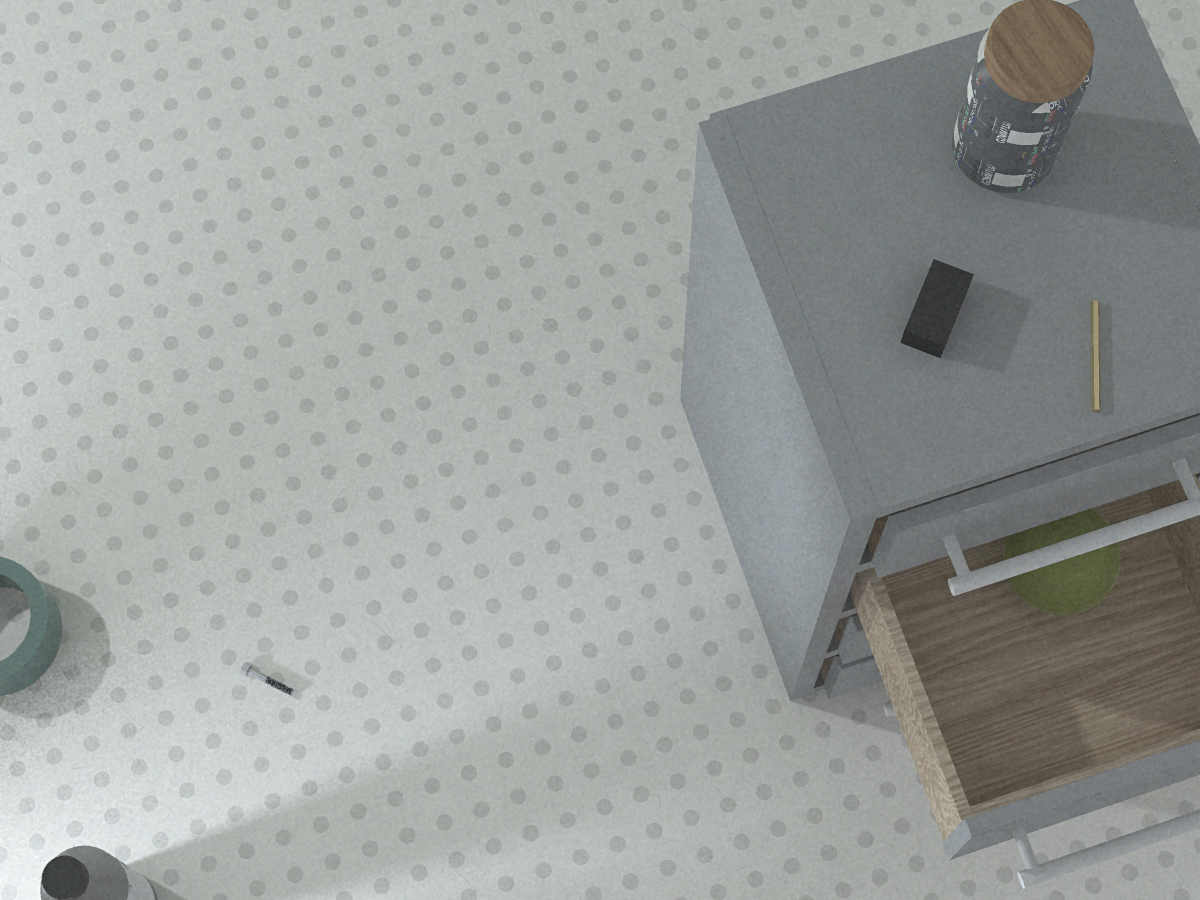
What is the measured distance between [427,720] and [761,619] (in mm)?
275

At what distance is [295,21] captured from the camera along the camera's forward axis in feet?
6.437

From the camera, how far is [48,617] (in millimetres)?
1753

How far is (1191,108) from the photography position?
75.81 inches

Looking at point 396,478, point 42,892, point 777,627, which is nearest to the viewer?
point 42,892

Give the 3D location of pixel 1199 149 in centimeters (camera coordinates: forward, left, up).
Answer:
(135.9, -36.1, 18.1)

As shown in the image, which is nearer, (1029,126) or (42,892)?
(1029,126)

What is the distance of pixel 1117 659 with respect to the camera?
1.508m

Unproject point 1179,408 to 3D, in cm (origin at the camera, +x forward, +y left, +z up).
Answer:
(130.8, -33.6, 2.4)

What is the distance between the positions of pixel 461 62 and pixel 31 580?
0.576 metres

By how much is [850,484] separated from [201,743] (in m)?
0.688

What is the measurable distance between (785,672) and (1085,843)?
264 mm

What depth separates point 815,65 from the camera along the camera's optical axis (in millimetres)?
1943

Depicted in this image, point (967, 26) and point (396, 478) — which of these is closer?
point (396, 478)

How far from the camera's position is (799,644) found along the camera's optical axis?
64.13 inches

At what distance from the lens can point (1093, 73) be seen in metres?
1.376

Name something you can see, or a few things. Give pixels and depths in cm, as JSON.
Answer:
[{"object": "block", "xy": [936, 308], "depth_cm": 130.7}, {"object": "bolt", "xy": [265, 678], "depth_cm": 177.3}]

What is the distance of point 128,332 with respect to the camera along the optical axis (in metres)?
1.874
